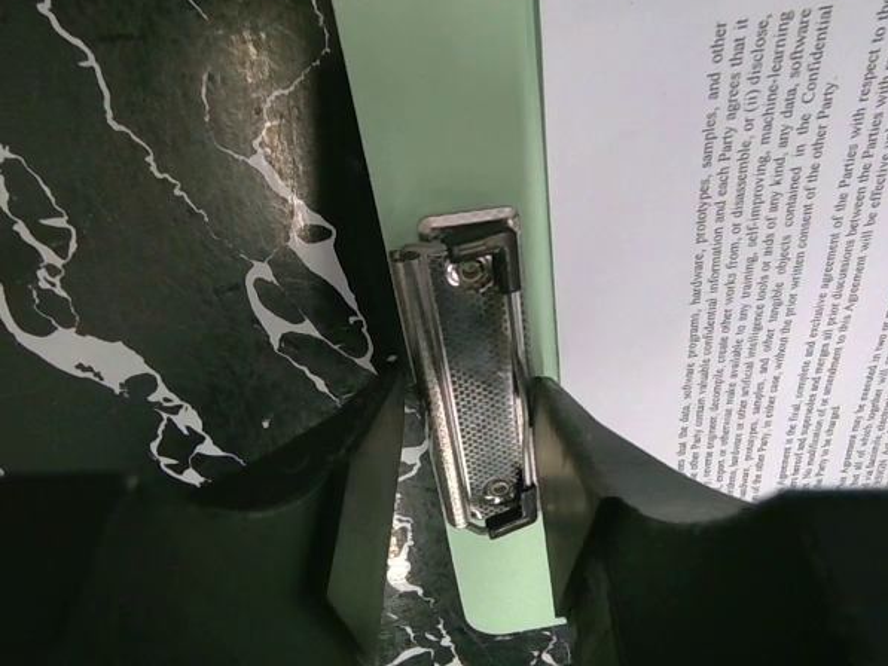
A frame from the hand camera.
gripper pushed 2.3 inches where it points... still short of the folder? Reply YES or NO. NO.
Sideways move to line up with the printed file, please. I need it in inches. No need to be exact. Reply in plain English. For the fingers to line up with the printed file, the hand should shift 2 inches to the right.
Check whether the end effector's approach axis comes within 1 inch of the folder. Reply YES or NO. NO.
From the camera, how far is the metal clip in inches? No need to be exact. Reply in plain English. The metal clip appears at a camera distance of 6 inches.
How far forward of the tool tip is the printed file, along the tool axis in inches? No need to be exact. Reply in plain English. The axial distance from the jaws to the printed file is 1 inch.
